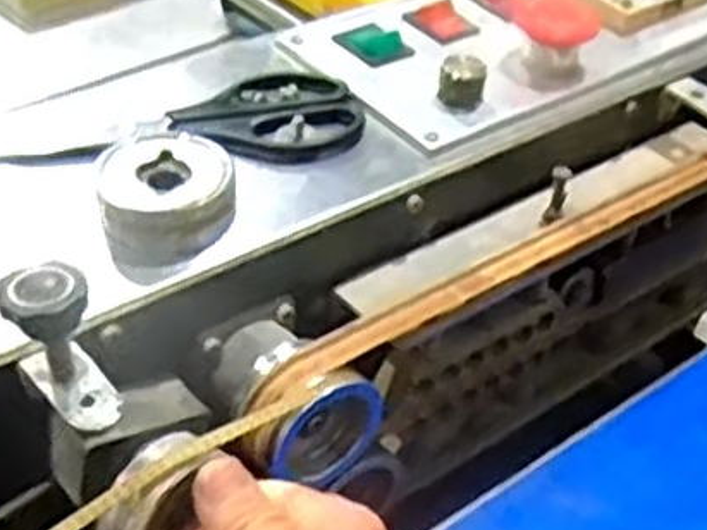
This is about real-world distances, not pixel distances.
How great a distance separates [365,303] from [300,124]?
0.078 metres

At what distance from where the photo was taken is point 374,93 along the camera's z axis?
474 millimetres

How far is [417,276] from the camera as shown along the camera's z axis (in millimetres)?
436

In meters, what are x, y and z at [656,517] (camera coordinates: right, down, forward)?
(0.128, 0.106, 0.438)

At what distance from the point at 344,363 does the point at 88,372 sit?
3.56 inches

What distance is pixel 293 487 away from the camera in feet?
1.178

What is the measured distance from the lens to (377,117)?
0.460m

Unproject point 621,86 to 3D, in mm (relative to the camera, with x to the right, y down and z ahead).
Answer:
(125, -82, 499)

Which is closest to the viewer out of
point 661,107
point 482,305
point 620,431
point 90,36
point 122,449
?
point 122,449

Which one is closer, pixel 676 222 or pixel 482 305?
pixel 482 305

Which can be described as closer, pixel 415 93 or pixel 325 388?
pixel 325 388

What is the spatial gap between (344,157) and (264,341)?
0.087 metres

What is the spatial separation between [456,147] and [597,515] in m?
0.164

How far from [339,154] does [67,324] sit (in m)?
0.157

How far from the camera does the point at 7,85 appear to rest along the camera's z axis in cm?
94.7

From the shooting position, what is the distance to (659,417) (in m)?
0.484

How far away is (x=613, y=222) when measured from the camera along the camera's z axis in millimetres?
453

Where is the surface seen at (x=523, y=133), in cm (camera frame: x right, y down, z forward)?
(7.3, -5.6, 46.2)

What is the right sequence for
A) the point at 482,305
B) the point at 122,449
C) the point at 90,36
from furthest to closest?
the point at 90,36 > the point at 482,305 > the point at 122,449

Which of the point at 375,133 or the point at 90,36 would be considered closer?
the point at 375,133

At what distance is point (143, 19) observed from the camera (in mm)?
1061

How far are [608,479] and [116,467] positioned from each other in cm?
21.1

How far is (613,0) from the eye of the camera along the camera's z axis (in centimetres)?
53.5
